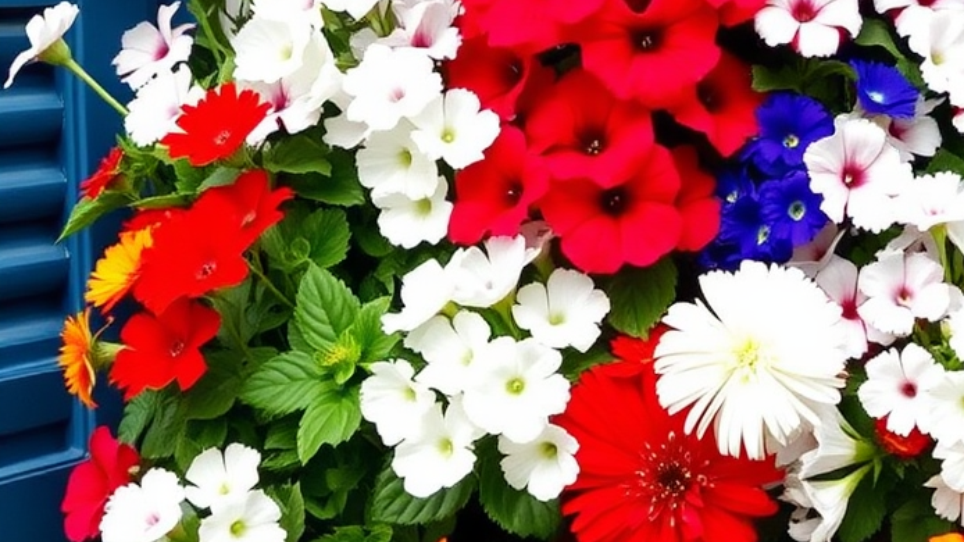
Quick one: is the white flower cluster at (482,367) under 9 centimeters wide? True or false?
false

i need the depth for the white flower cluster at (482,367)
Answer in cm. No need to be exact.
107 centimeters

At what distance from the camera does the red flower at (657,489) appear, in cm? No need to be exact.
106 centimeters

